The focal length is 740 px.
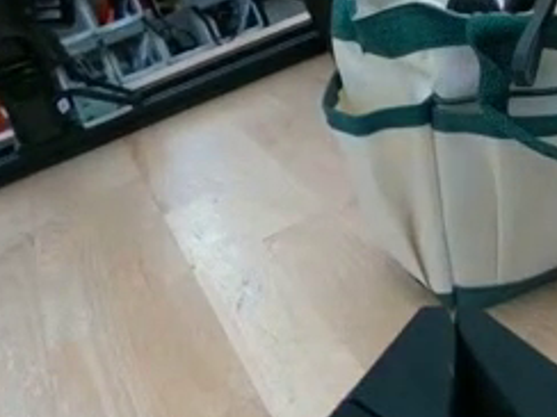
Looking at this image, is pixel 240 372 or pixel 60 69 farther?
pixel 60 69

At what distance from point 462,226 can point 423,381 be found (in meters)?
0.250

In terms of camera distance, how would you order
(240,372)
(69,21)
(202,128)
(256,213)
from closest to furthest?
(240,372), (256,213), (69,21), (202,128)

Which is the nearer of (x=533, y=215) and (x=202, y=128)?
(x=533, y=215)

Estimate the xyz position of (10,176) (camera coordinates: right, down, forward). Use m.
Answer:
(-0.246, -0.030, 0.720)

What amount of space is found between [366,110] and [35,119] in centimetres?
47.5

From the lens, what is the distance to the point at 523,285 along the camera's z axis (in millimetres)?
339

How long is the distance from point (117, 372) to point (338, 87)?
18.9 cm

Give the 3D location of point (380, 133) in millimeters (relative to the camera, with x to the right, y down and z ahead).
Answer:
(44, -32, 310)

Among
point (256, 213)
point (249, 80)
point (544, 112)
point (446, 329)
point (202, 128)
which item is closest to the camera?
point (446, 329)

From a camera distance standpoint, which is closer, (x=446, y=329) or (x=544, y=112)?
(x=446, y=329)

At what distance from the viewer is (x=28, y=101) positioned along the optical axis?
70.9cm

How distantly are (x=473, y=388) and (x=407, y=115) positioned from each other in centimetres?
22.9

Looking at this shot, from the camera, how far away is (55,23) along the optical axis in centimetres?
57.7

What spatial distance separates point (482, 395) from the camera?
80mm

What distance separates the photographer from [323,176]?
0.524m

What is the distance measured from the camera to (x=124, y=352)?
41.5 cm

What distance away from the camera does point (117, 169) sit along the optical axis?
66.2cm

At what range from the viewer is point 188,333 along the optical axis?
1.342 feet

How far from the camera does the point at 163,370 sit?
38.9 cm

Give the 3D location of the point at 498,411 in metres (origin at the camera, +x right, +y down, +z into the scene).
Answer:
(0.023, 0.021, 0.073)

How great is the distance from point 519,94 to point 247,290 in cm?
20.8

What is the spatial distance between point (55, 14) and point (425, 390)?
0.556 meters
